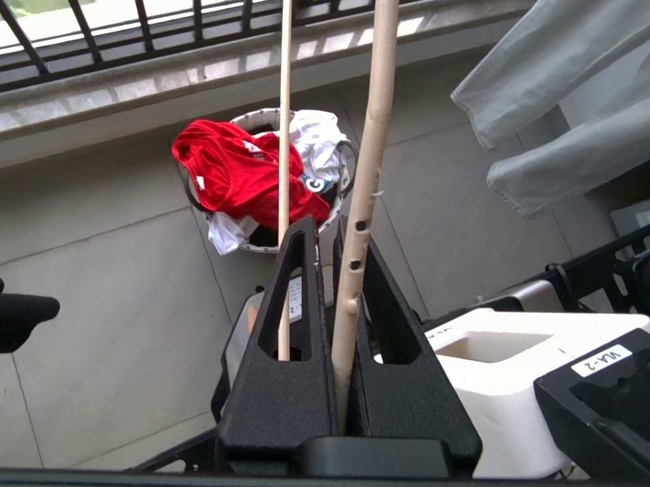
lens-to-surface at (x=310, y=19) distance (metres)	1.19
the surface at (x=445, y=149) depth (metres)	1.61
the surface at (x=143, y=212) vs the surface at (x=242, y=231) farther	surface at (x=143, y=212)
